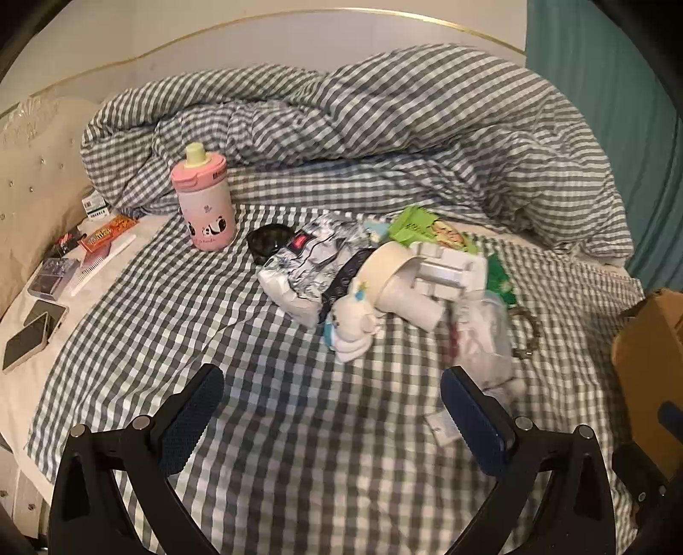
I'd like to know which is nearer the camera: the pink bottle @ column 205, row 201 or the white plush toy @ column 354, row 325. the white plush toy
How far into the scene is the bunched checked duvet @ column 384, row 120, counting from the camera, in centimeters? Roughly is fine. 31cm
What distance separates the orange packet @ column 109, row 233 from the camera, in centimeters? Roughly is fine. 42cm
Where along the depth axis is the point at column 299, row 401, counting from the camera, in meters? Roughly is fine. 0.22m
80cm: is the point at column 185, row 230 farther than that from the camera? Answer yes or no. no
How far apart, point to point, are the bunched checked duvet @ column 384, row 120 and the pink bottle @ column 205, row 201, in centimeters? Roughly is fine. 28cm
